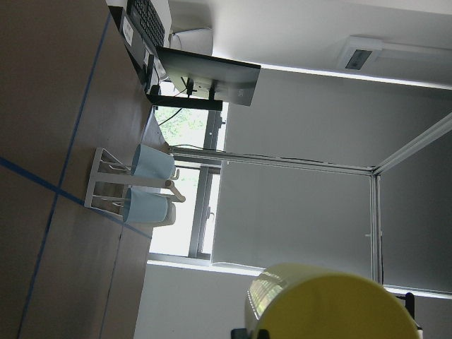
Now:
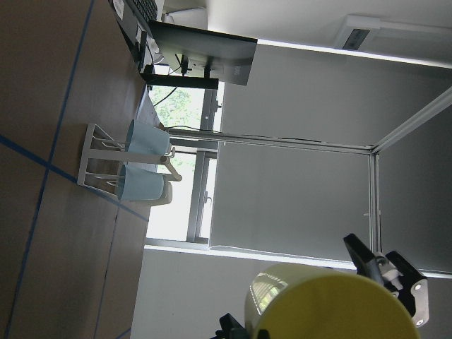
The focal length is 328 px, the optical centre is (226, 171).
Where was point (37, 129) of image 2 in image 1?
[48, 157]
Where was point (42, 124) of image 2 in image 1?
[53, 152]
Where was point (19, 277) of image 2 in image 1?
[26, 300]
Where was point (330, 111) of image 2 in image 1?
[333, 129]
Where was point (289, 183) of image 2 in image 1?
[291, 200]
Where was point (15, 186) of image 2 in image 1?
[26, 212]
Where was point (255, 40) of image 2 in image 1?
[258, 66]
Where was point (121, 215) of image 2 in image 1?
[125, 234]
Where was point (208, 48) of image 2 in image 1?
[213, 72]
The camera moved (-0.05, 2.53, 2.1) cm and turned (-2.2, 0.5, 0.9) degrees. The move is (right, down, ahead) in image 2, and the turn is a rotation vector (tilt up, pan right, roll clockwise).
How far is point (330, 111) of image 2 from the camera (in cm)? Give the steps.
Same point in image 1: (333, 129)
Lens distortion: small
With the camera's turn undone = (333, 129) rotated by (2.2, -0.5, -0.9) degrees = (330, 115)
Parallax in y = 115 − 111 = 4 px, too small to triangulate
Depth by eye ≈ 267.7 cm
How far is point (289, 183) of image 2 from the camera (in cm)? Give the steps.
Same point in image 1: (291, 200)
Lens distortion: small
With the camera's turn undone = (291, 200) rotated by (2.2, -0.5, -0.9) degrees = (288, 186)
Parallax in y = 186 − 183 = 3 px, too small to triangulate
Depth by eye ≈ 255.7 cm
